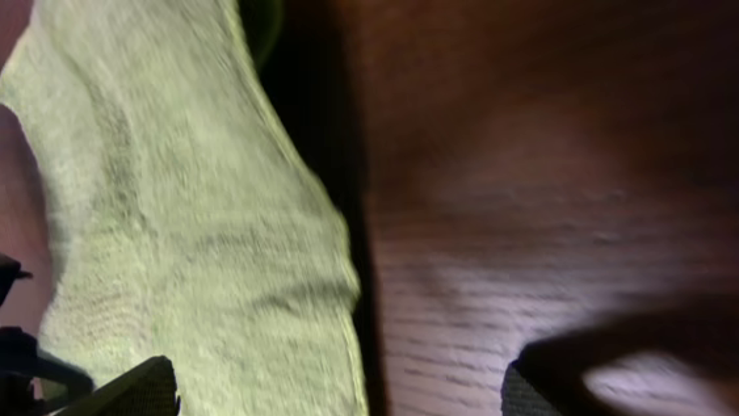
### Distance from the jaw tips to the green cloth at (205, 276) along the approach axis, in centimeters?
Around 6.9 centimeters

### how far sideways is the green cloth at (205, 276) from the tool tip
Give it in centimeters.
Left 5.1 centimeters

